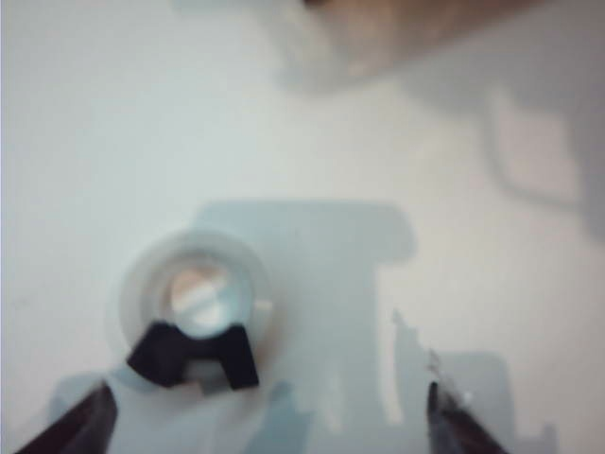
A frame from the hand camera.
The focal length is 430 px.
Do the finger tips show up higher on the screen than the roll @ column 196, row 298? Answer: no
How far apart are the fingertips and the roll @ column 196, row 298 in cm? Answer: 6.8 centimetres
